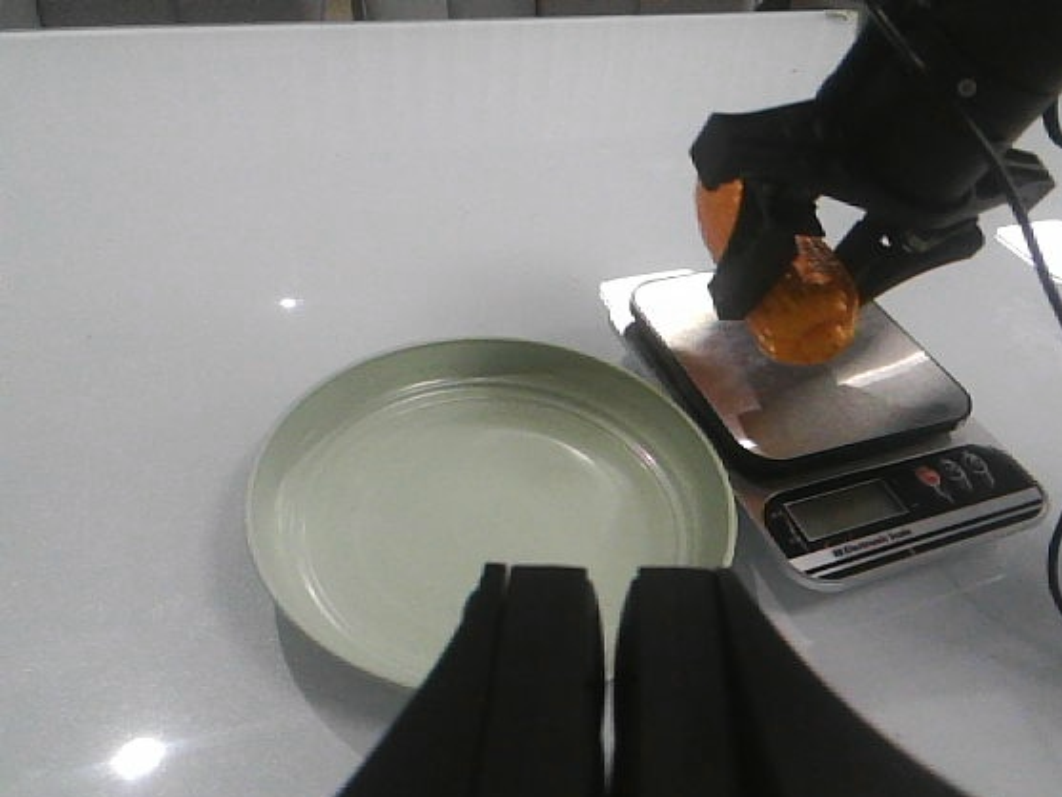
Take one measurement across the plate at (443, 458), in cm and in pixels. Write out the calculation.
Actual size ≈ 19.6 cm
Edge pixels: (250, 548), (716, 456)
Size in pixels = √((716 − 250)² + (548 − 456)²) = 475 px
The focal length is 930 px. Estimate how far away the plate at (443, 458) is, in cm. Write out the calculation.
Distance from the camera = focal length × actual size ÷ size in pixels = 930 × 19.6 ÷ 475 = 38.4 cm
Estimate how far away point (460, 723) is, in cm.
8.3
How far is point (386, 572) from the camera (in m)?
0.37
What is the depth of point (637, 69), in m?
0.81
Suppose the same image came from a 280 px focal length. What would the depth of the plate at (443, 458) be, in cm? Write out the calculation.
Distance from the camera = focal length × actual size ÷ size in pixels = 280 × 19.6 ÷ 475 = 11.6 cm
